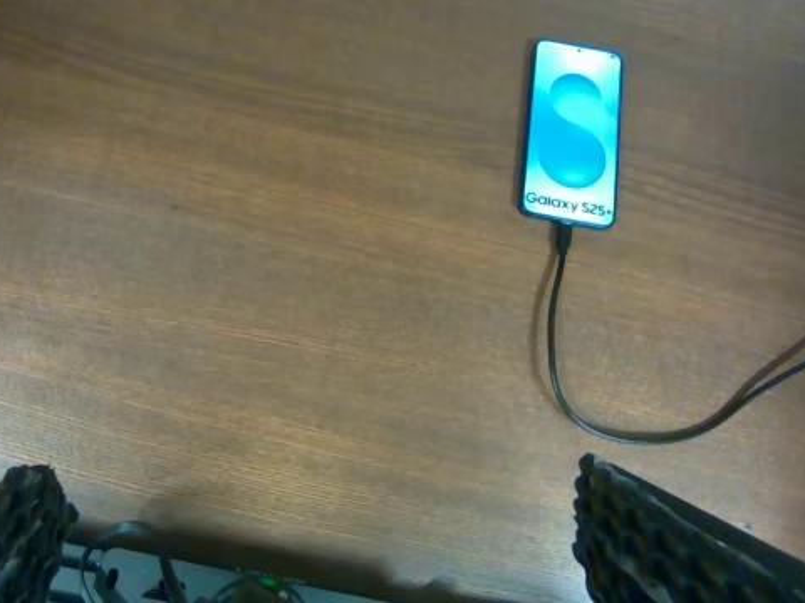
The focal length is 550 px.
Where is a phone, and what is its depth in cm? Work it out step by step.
Location: (577, 82)
Opposite edges: (526, 130), (618, 138)
Apparent size = sqrt((618 - 526)^2 + (138 - 130)^2) = 92 px
Actual size: about 7.5 cm
Depth = focal length * actual size / apparent size = 550 * 7.5 / 92 = 44.8 cm
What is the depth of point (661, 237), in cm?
42.6
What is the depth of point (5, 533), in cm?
7.8
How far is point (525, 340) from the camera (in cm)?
39.8
